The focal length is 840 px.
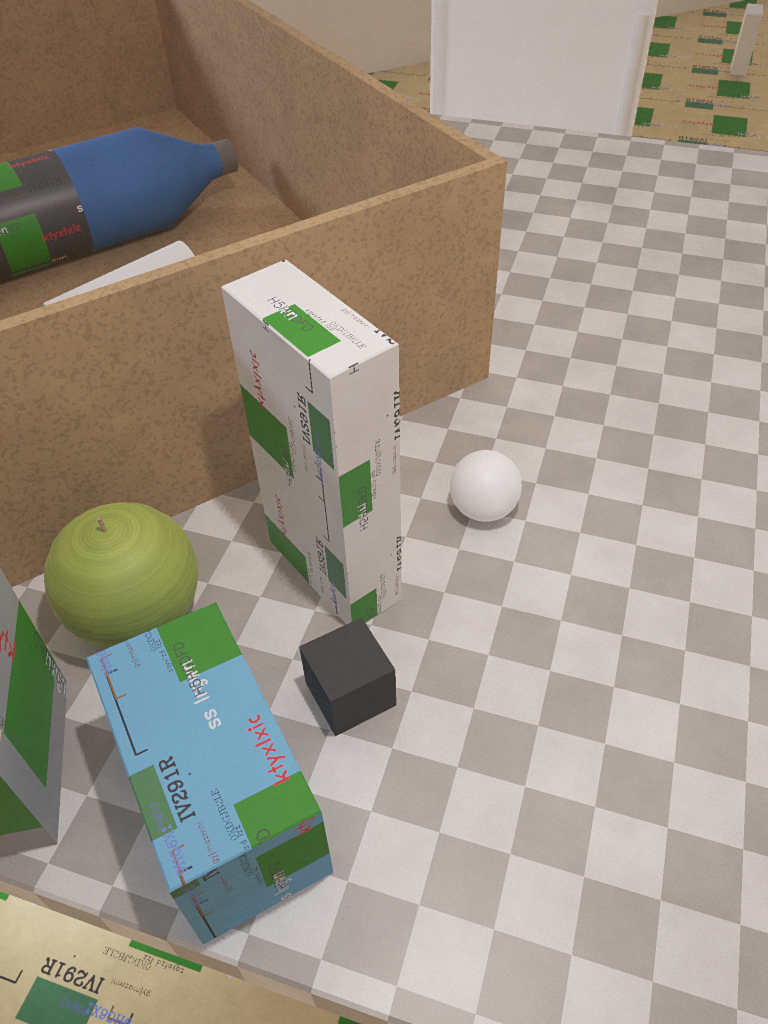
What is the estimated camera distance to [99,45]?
89.5cm

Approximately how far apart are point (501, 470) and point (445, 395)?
13.1cm

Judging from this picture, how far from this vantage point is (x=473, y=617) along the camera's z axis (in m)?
0.498

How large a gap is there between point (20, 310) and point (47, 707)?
415 mm

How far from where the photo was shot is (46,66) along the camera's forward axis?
88.1cm

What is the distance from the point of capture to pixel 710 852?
405 mm

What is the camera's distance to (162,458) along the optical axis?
52.1 cm

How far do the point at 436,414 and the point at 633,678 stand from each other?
0.244 metres

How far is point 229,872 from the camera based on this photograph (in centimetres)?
34.3

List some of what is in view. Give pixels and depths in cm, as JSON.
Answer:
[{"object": "cube", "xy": [349, 676], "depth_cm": 43.1}, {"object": "bottle", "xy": [100, 194], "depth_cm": 71.7}]

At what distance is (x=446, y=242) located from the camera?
1.753ft

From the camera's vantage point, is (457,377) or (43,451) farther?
(457,377)

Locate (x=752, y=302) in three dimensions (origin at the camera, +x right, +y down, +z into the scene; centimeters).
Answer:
(30.8, -17.5, 70.3)

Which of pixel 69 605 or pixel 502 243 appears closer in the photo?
pixel 69 605

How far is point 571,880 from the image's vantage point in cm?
39.7

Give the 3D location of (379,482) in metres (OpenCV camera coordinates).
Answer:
(-0.002, -0.015, 0.420)

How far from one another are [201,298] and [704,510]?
342 mm

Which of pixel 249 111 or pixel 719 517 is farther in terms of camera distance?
pixel 249 111
